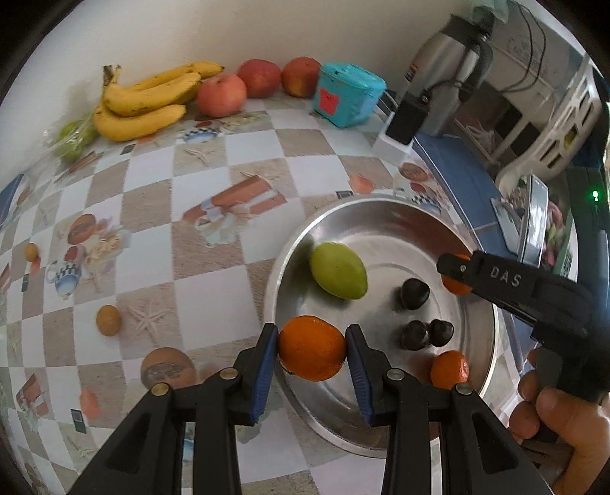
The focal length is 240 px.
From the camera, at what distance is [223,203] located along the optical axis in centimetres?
21.2

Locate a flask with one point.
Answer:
(446, 65)

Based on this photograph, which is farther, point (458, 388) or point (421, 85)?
point (421, 85)

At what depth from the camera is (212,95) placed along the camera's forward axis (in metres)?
0.225

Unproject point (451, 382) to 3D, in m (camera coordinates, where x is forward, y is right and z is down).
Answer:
(0.155, 0.121, 0.097)

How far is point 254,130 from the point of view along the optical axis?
0.260 metres

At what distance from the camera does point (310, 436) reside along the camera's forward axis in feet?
0.487

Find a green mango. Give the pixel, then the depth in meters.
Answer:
(339,271), 0.171 meters

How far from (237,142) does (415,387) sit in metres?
0.292

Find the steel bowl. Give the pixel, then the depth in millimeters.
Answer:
[386,212], 216 millimeters

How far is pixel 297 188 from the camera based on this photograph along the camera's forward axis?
0.233 m

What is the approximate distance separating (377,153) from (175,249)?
271 millimetres

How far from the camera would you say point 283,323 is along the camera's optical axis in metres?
0.161

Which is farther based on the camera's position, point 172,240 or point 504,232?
point 504,232

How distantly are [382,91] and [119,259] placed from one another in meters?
0.381

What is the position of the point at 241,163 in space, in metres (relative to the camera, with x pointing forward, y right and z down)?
(0.234, -0.074, -0.116)

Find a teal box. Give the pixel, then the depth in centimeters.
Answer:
(344, 99), 25.0 centimeters

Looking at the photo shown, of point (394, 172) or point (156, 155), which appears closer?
point (156, 155)

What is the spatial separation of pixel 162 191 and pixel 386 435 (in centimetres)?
31.0

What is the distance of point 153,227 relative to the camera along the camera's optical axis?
189 millimetres

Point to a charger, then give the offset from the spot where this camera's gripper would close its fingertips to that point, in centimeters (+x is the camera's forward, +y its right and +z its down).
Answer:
(405, 122), offset (10.1, 11.9, -21.6)

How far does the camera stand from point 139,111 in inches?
7.96
